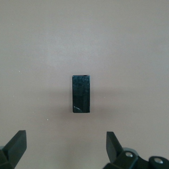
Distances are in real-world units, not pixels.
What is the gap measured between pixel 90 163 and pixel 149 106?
361 millimetres

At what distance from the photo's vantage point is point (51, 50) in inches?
21.33

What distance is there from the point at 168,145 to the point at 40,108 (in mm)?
585

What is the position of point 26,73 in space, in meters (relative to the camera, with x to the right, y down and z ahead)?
(-0.237, -0.047, 0.547)

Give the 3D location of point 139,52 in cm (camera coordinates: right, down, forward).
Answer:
(22.2, -13.1, 56.1)

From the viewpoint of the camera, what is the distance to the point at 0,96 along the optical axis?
0.551m

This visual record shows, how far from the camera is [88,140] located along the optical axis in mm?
594

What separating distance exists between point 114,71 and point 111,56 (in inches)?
2.41

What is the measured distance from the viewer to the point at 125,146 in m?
0.605

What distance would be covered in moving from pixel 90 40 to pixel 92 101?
0.251m

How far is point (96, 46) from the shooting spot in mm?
549

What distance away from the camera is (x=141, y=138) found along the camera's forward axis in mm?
605

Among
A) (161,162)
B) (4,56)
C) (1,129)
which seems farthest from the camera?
(1,129)

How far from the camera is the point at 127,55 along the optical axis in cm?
56.1

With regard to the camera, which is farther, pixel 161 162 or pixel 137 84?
pixel 137 84

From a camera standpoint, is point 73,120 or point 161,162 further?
point 73,120

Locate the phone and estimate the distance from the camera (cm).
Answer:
(81,93), 56.1 cm

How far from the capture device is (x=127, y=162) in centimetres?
9.8
